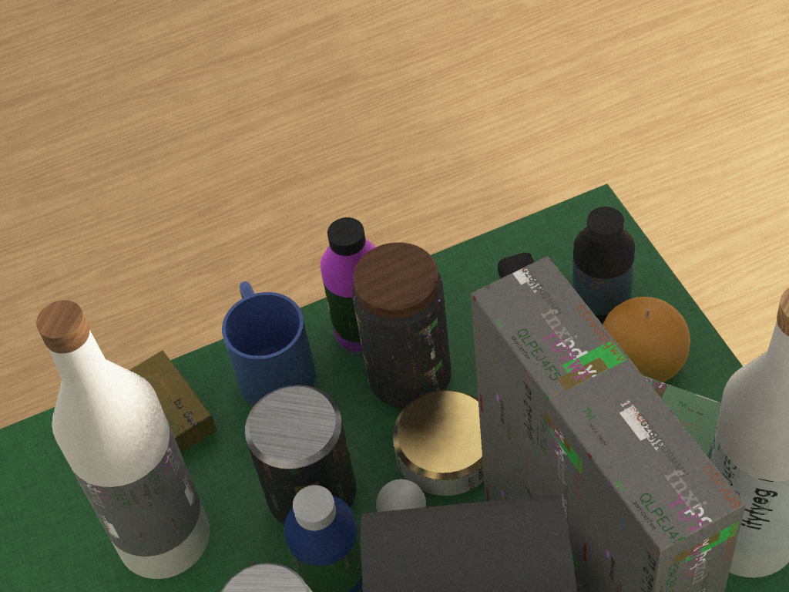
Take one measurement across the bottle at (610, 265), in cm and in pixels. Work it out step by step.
True size ≈ 5.0 cm
Edges: (573, 264), (633, 266)
Apparent size = √((633 - 573)² + (266 - 264)²) = 60 px
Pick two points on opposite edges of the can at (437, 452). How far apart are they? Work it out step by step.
True size ≈ 8.7 cm
Edges: (433, 391), (441, 494)
Apparent size = √((441 - 433)² + (494 - 391)²) = 103 px
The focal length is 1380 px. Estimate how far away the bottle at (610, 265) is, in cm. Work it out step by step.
Depth = focal length × true size / apparent size = 1380 × 5.0 / 60 = 115.0 cm
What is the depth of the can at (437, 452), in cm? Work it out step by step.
Depth = focal length × true size / apparent size = 1380 × 8.7 / 103 = 116.6 cm
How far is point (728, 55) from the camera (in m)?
2.263
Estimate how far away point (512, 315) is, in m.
0.876
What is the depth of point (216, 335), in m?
2.012
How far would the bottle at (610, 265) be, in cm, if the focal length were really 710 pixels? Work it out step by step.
Depth = focal length × true size / apparent size = 710 × 5.0 / 60 = 59.2 cm
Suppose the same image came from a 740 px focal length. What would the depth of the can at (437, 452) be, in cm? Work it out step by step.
Depth = focal length × true size / apparent size = 740 × 8.7 / 103 = 62.5 cm
